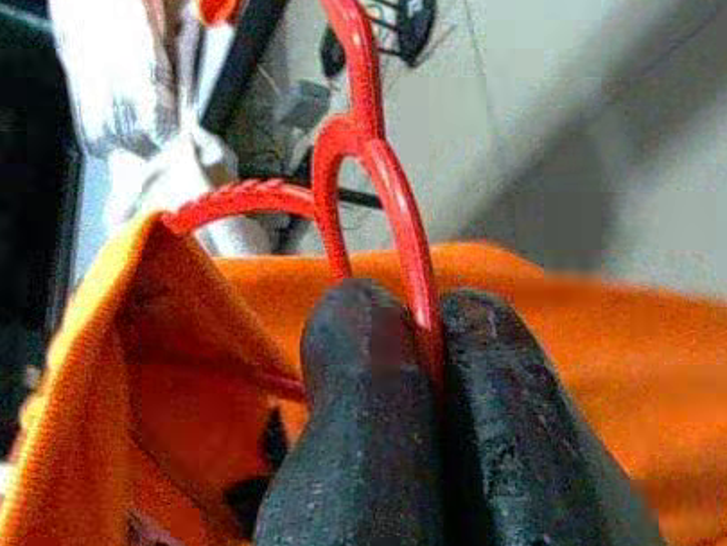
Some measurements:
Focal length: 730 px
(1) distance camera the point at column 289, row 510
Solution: 0.062m
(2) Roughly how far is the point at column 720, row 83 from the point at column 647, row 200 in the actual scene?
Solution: 0.183m
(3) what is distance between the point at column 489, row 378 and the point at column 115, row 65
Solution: 0.495m
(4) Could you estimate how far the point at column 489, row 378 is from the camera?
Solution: 0.072m
